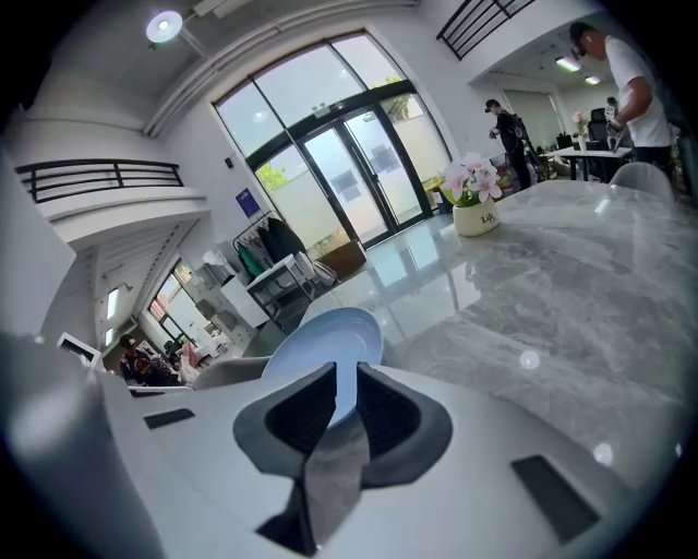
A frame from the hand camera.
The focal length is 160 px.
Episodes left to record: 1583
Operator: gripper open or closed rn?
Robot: Slightly open
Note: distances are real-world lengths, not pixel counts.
Operator: Please compute the straight-line distance between point (396, 143) and point (480, 284). Answer in a sentence.
Robot: They're about 3.40 m apart.
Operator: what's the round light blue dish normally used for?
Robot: Serving or holding food
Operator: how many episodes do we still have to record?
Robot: 1583 episodes
Operator: Measured from the camera, is point (374, 149) farther than the plate located at (323, 344)? (yes/no)
Robot: yes
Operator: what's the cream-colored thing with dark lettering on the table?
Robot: It's a flower pot holding pink and white flowers.
